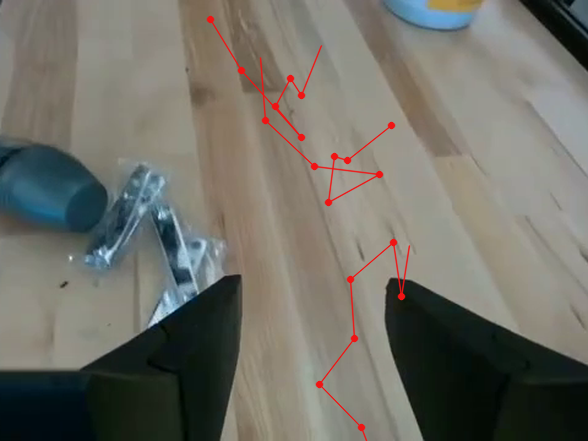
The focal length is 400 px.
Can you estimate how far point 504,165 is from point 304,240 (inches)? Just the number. 7.2
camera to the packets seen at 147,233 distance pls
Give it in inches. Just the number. 9.6
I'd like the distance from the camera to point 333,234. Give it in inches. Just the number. 10.4
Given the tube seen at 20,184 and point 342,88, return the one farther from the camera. point 342,88
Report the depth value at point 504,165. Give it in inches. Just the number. 12.8
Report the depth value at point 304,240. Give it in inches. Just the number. 10.2
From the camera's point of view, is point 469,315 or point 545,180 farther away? point 545,180
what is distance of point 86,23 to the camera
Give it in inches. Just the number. 13.8
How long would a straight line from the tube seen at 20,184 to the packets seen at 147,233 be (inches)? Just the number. 2.9
